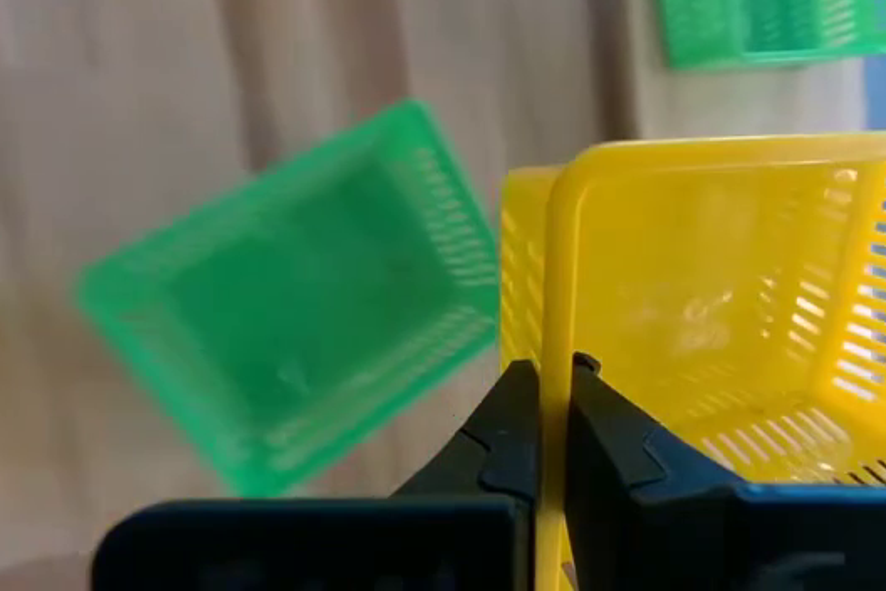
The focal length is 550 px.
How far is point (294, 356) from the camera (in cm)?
27.2
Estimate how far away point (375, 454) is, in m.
0.292
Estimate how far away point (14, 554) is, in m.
0.229
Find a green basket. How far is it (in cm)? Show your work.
Pixel: (292, 308)
Endpoints: (156, 396), (480, 213)
Size in pixels = sqrt((480 - 156)^2 + (396 - 213)^2) = 372 px
Actual size ≈ 18.5 cm
Distance from the camera = focal length * actual size / size in pixels = 550 * 18.5 / 372 = 27.4 cm
